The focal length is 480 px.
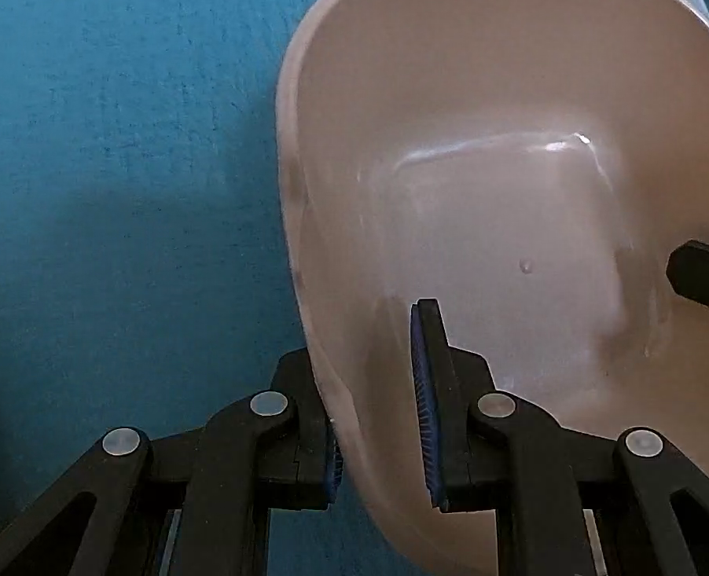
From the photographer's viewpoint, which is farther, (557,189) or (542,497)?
(557,189)

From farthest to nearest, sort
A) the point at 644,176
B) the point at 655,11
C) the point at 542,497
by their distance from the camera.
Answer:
1. the point at 644,176
2. the point at 655,11
3. the point at 542,497

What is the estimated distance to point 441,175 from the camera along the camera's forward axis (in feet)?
0.506

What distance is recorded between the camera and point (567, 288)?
160 millimetres

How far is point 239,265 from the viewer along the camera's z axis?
15.1 centimetres

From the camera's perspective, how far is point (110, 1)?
0.141 m

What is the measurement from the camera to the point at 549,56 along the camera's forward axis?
0.130 metres

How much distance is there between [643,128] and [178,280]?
6.70 inches

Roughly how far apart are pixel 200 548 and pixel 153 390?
0.332ft

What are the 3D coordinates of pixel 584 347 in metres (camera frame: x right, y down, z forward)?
(0.082, 0.024, 0.159)

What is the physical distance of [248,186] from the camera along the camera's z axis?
0.153 metres

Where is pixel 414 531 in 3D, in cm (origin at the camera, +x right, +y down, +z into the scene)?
(1.1, 4.7, 8.3)

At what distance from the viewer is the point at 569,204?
16.2 centimetres

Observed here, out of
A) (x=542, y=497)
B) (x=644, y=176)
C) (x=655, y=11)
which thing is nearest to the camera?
(x=542, y=497)

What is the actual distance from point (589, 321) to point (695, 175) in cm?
6.6

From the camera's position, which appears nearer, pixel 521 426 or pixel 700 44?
pixel 521 426

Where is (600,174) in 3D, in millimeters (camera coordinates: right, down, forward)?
(95, -41, 163)

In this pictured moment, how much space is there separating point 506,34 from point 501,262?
7.5 centimetres

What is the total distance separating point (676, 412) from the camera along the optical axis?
0.448 feet

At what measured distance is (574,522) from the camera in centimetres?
5.1

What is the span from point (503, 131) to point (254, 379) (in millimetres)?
119

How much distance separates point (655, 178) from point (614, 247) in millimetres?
31

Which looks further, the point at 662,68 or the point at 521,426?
the point at 662,68
